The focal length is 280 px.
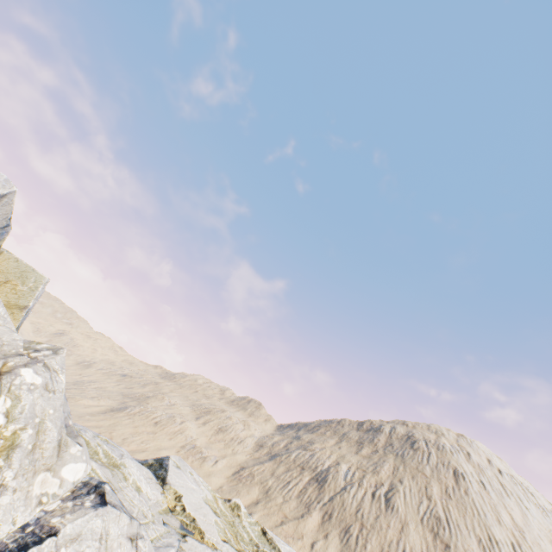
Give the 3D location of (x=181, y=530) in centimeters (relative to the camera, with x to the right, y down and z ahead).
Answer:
(-497, 1342, 1453)

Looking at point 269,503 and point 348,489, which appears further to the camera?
point 348,489

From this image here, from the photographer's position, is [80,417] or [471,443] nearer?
[80,417]

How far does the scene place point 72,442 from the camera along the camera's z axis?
8984mm

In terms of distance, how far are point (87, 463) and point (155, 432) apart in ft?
232

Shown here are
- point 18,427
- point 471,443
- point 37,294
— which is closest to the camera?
point 18,427

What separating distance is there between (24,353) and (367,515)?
62.7 metres

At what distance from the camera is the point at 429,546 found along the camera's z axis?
149 ft

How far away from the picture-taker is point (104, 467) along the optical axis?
15156 mm

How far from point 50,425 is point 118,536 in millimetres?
3989

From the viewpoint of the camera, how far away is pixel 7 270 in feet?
54.3

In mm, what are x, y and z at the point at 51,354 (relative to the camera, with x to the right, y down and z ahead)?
(-8535, 2998, 10484)

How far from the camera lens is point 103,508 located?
8.56 meters

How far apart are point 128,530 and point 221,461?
218 ft

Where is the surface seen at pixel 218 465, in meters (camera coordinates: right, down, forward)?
(-13.05, 43.06, 62.78)

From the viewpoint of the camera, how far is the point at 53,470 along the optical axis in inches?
320

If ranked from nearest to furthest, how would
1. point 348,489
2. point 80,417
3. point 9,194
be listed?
point 9,194 < point 348,489 < point 80,417

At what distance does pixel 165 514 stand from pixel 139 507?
2.11m

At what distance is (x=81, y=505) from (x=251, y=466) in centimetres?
6848

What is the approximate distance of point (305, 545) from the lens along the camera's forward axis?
43.0m

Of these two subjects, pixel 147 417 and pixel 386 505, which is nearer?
pixel 386 505

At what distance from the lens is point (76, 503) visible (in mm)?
8750

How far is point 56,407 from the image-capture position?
9.35m
